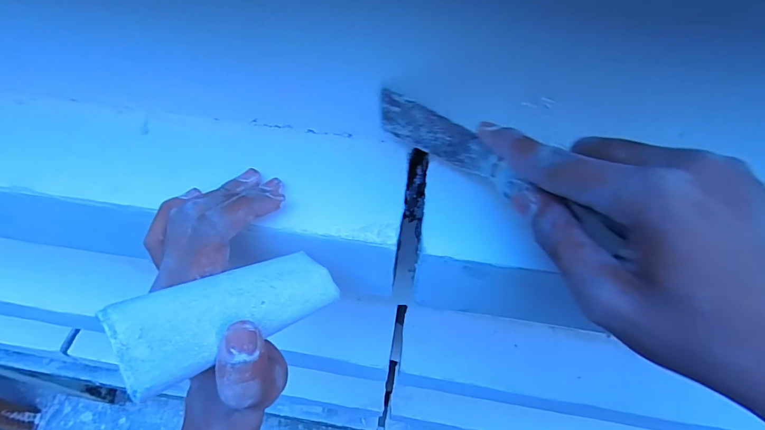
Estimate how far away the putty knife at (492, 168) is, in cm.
21.3
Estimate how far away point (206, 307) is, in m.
0.178
